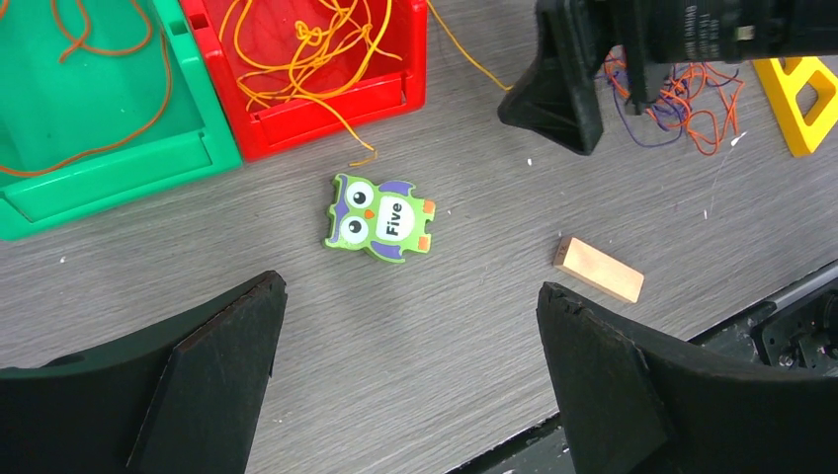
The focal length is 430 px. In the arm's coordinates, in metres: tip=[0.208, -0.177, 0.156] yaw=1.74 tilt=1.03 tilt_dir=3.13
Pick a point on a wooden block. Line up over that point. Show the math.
Wooden block: pixel (598, 269)
Spot straight below the gripper: (348, 291)
Gap right in the picture ≈ 0.191 m
Gap up in the picture ≈ 0.018 m
Picture right, in the arm's axes = (cos(yaw), sin(yaw)) = (cos(1.74), sin(1.74)) = (-0.168, 0.986)
Picture up, in the arm's axes = (-sin(yaw), cos(yaw)) = (-0.986, -0.168)
Move = gap right × picture right + gap up × picture up = 0.191 × (-0.168, 0.986) + 0.018 × (-0.986, -0.168) = (-0.050, 0.185) m
New position = tip + move = (0.208, -0.177) + (-0.050, 0.185) = (0.158, 0.008) m
Length of the move = √((-0.050)² + 0.185²) = 0.192 m
Lined up already (within 0.02 m)? 0.192 ≥ 0.02, so no
